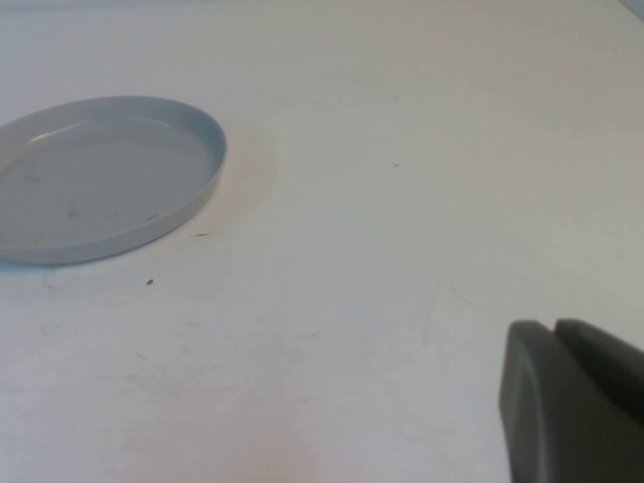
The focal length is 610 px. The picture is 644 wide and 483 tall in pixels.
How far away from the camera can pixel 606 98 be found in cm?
52.0

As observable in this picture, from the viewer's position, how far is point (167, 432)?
27.2 centimetres

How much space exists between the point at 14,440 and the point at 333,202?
230 mm

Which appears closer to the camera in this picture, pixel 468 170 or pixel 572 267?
pixel 572 267

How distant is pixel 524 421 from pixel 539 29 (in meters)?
0.640

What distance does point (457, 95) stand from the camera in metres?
0.531

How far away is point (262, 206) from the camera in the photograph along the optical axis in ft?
1.332

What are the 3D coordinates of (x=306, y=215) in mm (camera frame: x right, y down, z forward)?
(-9, -25, 398)

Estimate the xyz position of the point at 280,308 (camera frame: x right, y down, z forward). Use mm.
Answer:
(-22, 29, 331)

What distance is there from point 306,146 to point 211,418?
0.250 meters

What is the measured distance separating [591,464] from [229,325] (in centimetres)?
26.4

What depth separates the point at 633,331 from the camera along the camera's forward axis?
312 millimetres

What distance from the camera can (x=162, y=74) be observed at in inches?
22.84

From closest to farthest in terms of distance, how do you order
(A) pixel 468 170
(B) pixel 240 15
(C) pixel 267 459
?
(C) pixel 267 459, (A) pixel 468 170, (B) pixel 240 15

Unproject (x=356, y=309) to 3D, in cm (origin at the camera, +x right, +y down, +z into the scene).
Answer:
(2.0, 3.0, 32.9)

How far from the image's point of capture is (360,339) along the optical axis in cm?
31.2

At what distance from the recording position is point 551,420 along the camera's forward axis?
0.269 ft

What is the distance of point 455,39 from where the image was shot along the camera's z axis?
63.4 cm

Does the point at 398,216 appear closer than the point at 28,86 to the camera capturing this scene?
Yes

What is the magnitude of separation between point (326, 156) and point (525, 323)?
0.208 metres

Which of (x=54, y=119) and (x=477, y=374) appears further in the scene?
(x=54, y=119)

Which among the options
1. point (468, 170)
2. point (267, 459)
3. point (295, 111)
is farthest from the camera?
point (295, 111)

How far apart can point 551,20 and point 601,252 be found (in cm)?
41.0
